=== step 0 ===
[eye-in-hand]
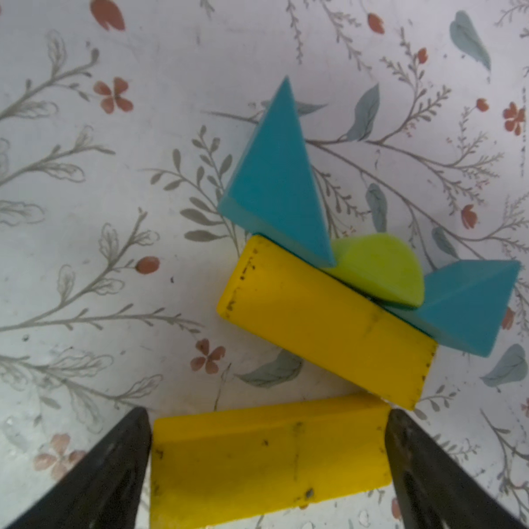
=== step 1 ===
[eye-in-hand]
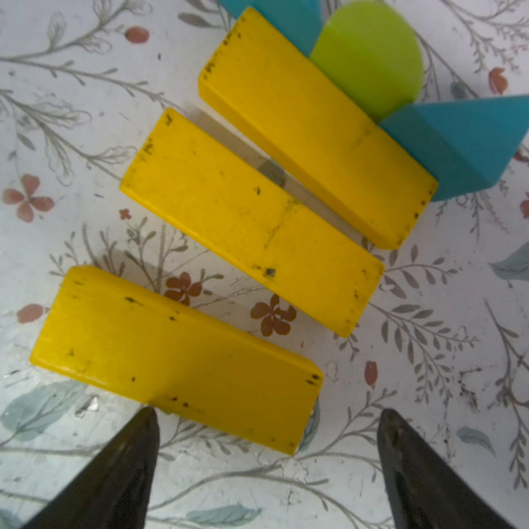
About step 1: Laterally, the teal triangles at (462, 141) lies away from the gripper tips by 63 millimetres to the right.
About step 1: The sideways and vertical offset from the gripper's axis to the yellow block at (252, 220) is 6 millimetres to the left and 55 millimetres up.
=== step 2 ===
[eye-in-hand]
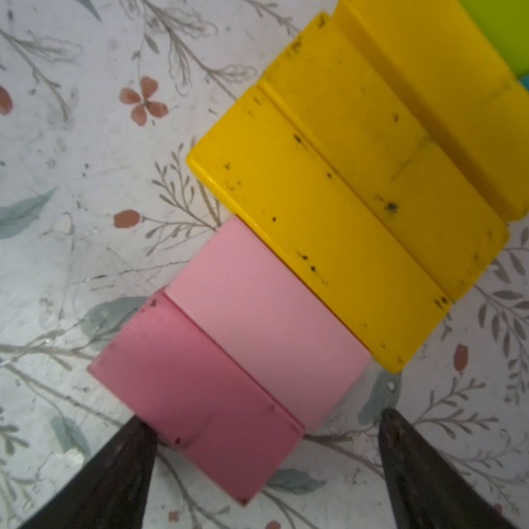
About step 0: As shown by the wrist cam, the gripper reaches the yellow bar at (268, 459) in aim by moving down.
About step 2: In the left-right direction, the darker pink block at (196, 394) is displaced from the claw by 21 millimetres to the left.
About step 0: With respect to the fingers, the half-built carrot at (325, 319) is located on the right.
